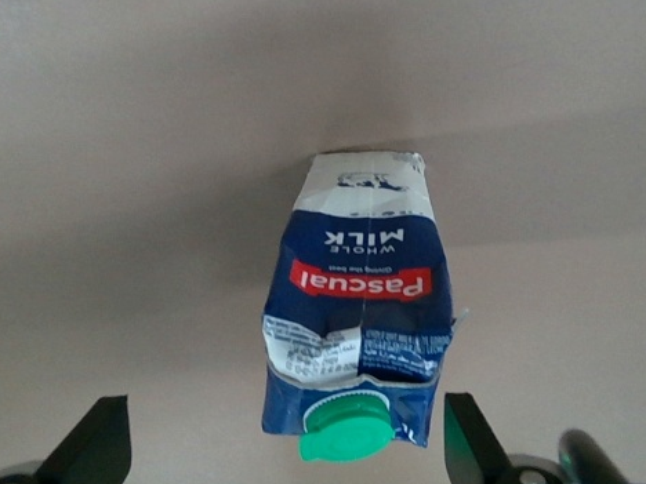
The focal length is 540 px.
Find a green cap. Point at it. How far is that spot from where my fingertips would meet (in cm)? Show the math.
Where the fingertips would meet: at (286, 403), depth ≈ 16.4 cm
Green cap: at (351, 426), depth ≈ 18.8 cm
Ahead = object depth - fingertip depth = 18.8 - 16.4 = 2.4 cm
Right of the fingertips ≈ 2.1 cm
Down from the fingertips ≈ 1.7 cm
Straight-line distance = √(ahead² + right² + down²) = √(2.4² + 2.1² + 1.7²) = 3.6 cm
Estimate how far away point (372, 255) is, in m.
0.23
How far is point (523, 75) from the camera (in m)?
0.33
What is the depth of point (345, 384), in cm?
18.1
